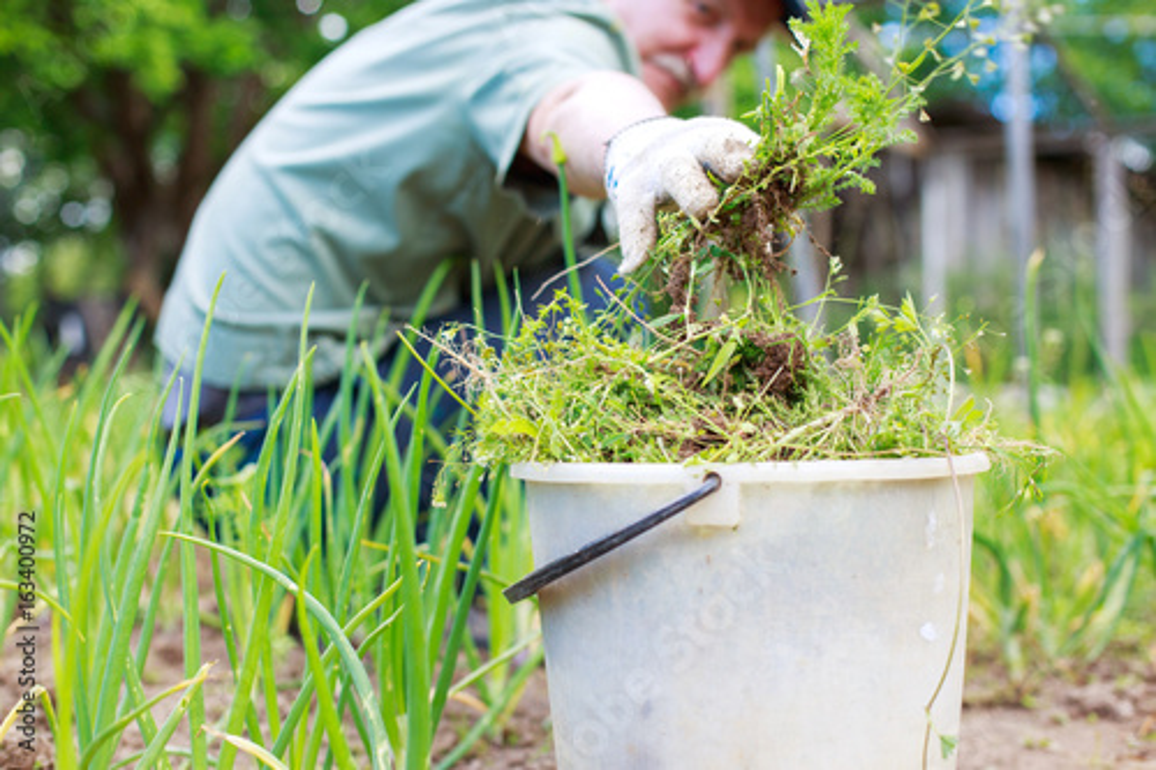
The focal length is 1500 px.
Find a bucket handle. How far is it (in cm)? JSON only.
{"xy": [606, 544], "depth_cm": 91.1}
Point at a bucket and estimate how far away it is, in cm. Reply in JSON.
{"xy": [757, 611], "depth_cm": 90.4}
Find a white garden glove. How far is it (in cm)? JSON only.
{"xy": [669, 174], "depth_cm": 100.1}
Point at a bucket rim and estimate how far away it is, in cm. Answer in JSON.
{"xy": [761, 470], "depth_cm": 89.4}
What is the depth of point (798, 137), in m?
0.95
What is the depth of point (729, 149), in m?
0.98
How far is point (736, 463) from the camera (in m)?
0.90
